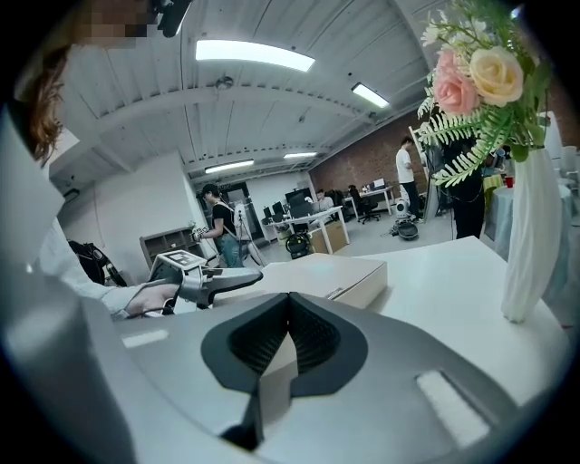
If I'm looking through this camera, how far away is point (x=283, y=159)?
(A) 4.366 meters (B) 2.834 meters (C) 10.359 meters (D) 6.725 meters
A
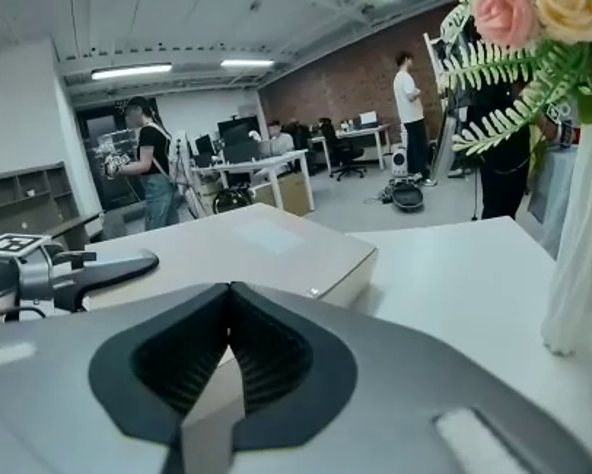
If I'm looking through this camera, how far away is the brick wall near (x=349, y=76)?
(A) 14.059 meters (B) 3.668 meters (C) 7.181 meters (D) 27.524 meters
B
